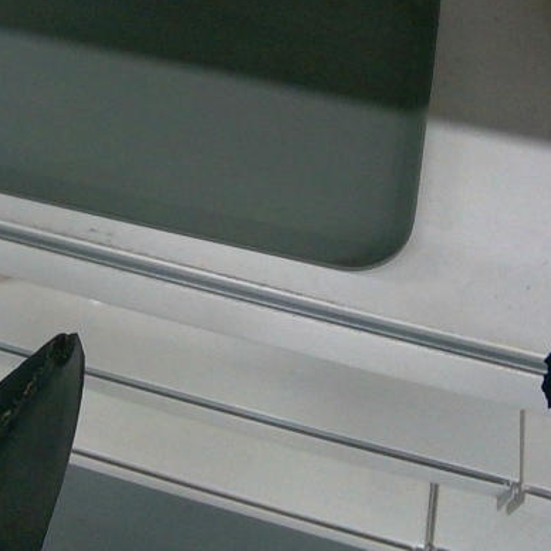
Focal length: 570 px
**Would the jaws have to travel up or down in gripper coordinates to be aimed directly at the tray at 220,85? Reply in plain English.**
To aim directly at the tray at 220,85, the end effector must shift, in its own frame, down.

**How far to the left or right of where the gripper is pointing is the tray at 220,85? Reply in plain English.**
The lateral shift required before the jaws line up with the tray at 220,85 is 3.6cm to the left.

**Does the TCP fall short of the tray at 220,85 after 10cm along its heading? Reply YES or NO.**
YES

